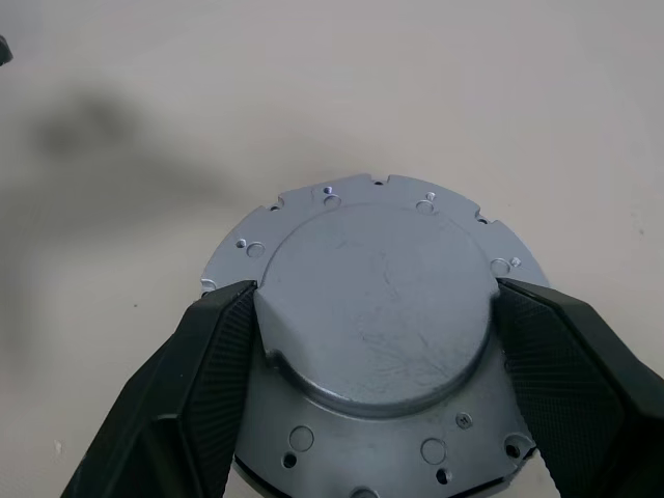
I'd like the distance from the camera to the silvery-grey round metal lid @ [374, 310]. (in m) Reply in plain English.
Roughly 0.092 metres.
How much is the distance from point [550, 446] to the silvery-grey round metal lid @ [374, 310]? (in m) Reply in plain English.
Just about 0.041 metres.
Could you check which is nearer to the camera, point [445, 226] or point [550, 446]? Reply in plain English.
Closer: point [550, 446]
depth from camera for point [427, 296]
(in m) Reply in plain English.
About 0.093 metres from the camera.
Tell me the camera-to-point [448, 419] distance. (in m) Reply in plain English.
Close to 0.082 metres.
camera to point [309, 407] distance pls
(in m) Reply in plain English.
That's 0.084 metres.
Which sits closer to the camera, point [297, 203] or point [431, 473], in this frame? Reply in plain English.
Point [431, 473] is closest.
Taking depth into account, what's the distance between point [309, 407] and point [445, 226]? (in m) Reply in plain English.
0.055 metres or so.
